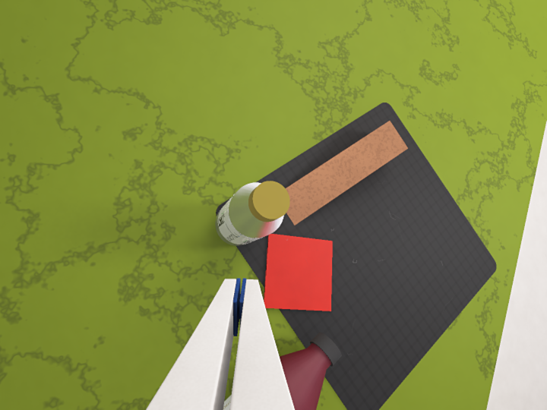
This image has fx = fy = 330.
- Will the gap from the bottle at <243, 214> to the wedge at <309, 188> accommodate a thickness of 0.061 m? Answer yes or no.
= No.
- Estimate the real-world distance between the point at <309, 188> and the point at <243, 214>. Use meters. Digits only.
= 0.140
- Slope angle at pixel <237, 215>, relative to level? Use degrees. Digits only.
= 66
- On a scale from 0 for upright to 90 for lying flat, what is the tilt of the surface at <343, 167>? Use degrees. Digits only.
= 77
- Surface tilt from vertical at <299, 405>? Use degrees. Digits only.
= 88
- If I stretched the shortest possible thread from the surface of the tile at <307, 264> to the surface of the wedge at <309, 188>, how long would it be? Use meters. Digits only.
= 0.013
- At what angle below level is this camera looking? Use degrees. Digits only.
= 67
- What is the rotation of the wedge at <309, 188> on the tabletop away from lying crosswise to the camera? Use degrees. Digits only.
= 36
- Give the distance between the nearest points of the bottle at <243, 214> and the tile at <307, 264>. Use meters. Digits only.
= 0.013
